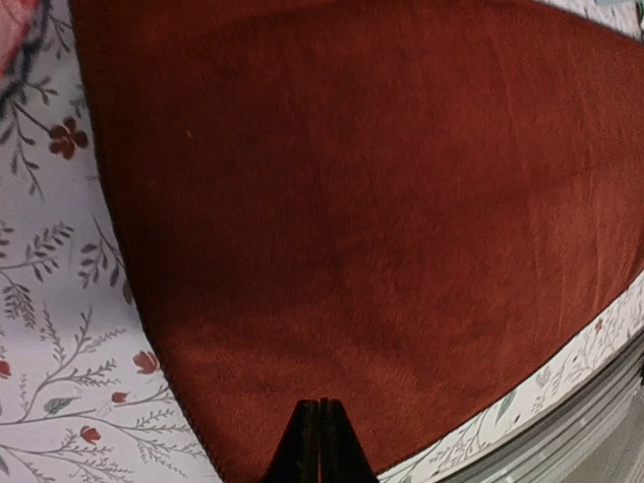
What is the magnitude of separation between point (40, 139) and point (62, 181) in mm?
23

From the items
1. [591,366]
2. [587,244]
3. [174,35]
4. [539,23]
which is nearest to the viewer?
[174,35]

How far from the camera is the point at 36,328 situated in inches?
4.62

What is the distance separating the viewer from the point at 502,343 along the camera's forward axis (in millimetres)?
208

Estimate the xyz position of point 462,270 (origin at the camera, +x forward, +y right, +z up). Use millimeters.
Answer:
(186, 80, -17)

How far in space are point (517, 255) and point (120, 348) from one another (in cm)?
23.1

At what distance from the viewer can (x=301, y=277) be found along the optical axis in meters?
0.155

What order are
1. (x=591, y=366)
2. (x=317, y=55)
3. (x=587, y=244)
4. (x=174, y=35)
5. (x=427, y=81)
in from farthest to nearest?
(x=591, y=366)
(x=587, y=244)
(x=427, y=81)
(x=317, y=55)
(x=174, y=35)

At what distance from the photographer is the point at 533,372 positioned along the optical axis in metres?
0.233

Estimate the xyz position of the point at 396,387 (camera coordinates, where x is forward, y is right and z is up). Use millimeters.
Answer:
(181, 42, -83)

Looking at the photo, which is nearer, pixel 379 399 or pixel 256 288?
pixel 256 288

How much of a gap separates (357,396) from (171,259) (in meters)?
0.118

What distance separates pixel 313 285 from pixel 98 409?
0.124m

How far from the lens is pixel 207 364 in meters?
0.145

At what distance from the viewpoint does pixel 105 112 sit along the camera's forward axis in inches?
4.67

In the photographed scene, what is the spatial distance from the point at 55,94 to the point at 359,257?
160 millimetres

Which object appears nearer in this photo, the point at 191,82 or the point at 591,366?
the point at 191,82

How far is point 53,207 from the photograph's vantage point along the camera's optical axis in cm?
11.6

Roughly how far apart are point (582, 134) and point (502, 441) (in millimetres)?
265

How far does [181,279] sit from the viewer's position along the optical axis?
13.8 centimetres

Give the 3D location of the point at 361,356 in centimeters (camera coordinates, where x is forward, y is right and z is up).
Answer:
(17.0, 2.0, -5.9)

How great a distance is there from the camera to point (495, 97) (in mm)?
183

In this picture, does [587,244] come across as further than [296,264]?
Yes
